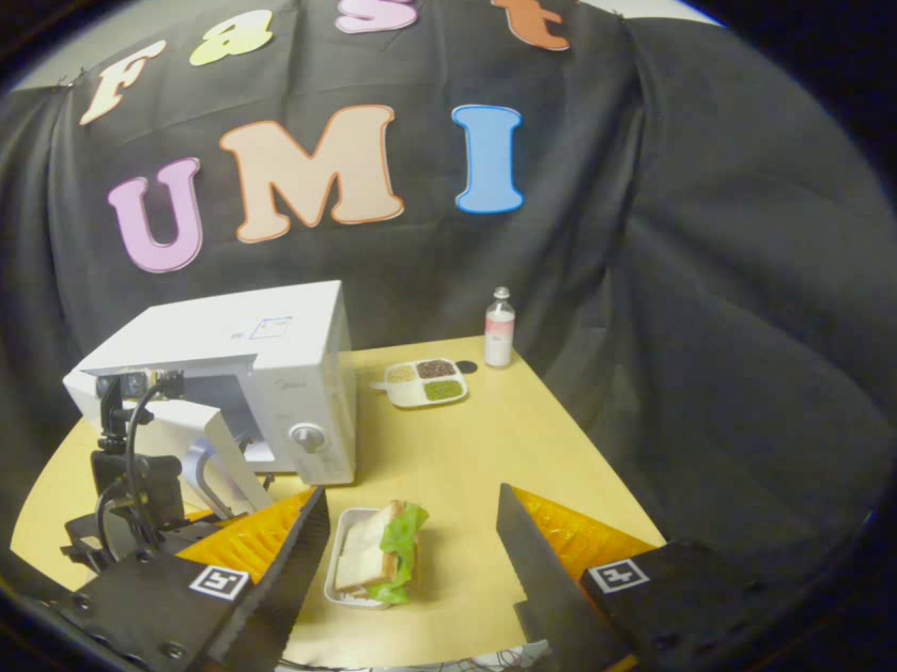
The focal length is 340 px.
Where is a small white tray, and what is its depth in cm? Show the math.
Pixel: (406, 392)
Edge pixels: (373, 388), (464, 378)
Size in the image = √((464 - 373)² + (388 - 378)²) = 92 px
Actual size ≈ 18.5 cm
Depth = focal length × actual size / size in the image = 340 × 18.5 / 92 = 68.4 cm
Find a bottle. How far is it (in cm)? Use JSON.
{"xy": [501, 312], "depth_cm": 68.3}
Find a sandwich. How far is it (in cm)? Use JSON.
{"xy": [373, 568], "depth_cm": 25.4}
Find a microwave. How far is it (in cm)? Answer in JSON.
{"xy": [254, 344], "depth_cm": 39.6}
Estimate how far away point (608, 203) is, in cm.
70.2
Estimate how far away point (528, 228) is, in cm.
73.6
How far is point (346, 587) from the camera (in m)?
0.256
